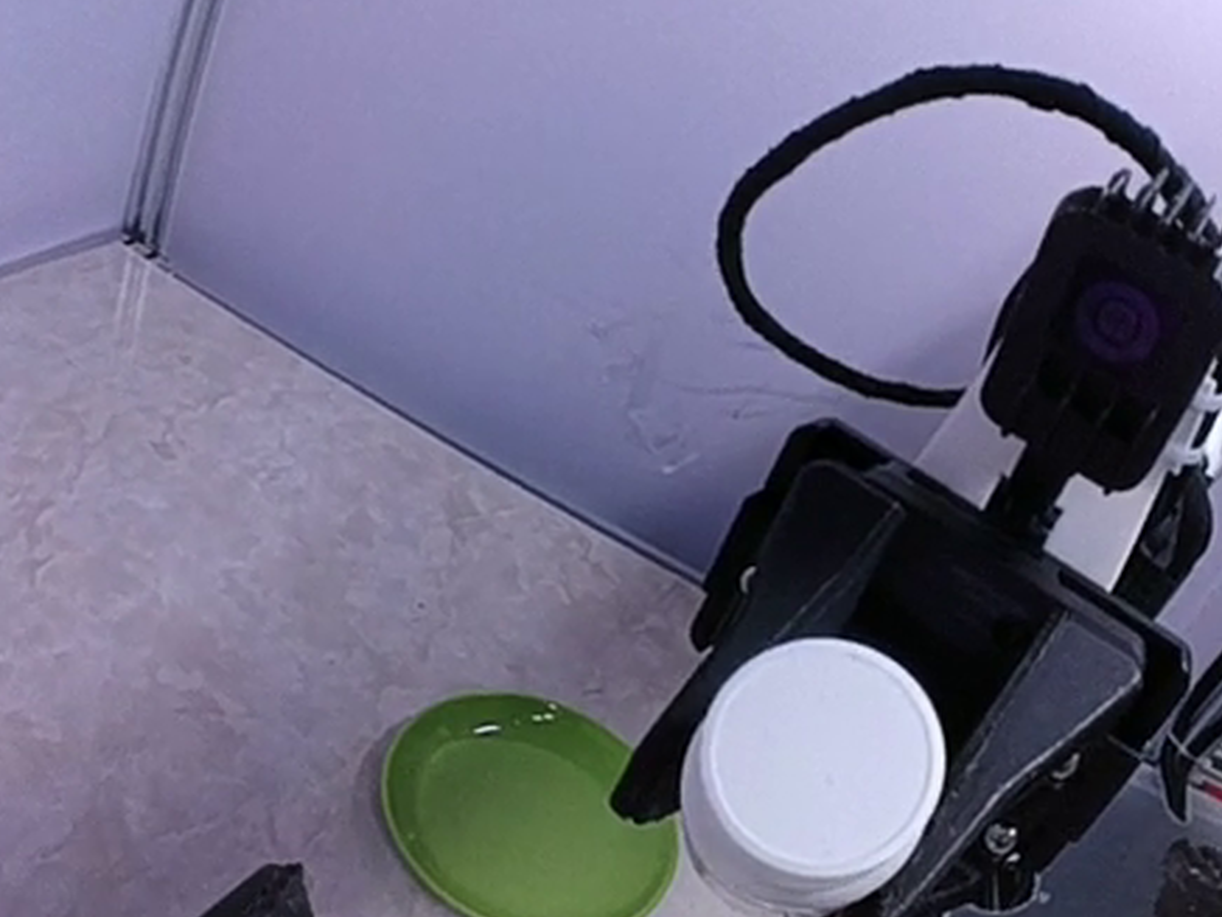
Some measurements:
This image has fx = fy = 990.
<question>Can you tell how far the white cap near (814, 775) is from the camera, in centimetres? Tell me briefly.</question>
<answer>The depth of the white cap near (814, 775) is 10.7 cm.</answer>
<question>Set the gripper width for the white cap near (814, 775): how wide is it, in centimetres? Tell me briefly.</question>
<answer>In reality, the white cap near (814, 775) is 2.7 cm wide.</answer>
